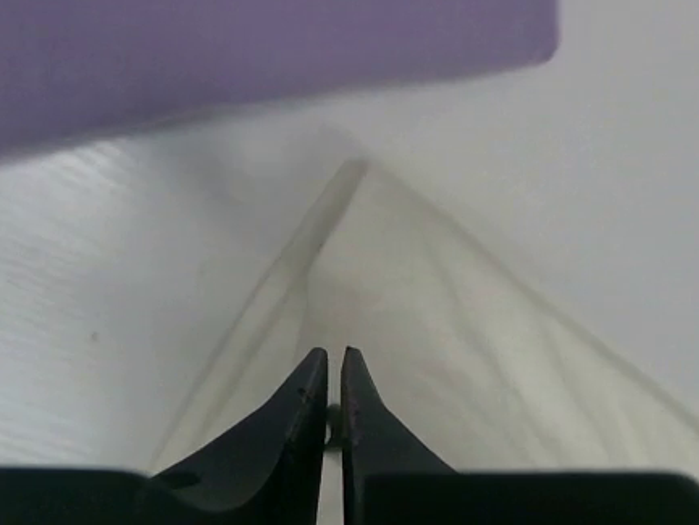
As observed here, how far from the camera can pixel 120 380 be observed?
0.742 feet

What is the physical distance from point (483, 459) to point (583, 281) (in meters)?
0.09

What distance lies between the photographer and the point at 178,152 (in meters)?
0.22

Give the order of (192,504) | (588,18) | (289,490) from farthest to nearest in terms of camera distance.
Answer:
(588,18) → (289,490) → (192,504)

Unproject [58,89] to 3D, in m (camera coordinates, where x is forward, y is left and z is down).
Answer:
(0.191, 0.087, -0.051)

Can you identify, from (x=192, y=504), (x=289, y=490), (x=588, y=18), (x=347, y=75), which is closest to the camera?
(x=192, y=504)

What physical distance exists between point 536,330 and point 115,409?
170mm

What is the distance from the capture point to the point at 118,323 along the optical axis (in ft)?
0.73

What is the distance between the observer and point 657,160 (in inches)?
10.77

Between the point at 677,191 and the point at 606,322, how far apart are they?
0.216 feet

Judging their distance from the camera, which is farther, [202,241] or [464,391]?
[464,391]

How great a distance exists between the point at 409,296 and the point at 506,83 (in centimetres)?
9.1

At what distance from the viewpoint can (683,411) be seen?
29.5 centimetres

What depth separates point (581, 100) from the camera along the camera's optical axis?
0.26 m

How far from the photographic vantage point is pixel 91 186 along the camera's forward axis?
21.6cm

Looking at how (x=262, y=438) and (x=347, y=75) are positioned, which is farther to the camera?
(x=347, y=75)

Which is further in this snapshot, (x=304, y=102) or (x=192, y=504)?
(x=304, y=102)

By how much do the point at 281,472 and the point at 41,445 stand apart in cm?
17.9

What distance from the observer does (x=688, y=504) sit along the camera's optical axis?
0.03m

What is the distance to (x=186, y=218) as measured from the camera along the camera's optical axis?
22.5cm

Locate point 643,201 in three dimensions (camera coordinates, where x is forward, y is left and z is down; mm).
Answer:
(274, -128, -27)

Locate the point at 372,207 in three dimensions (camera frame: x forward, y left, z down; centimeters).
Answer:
(24.2, -0.9, -2.1)

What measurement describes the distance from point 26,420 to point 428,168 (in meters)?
0.17
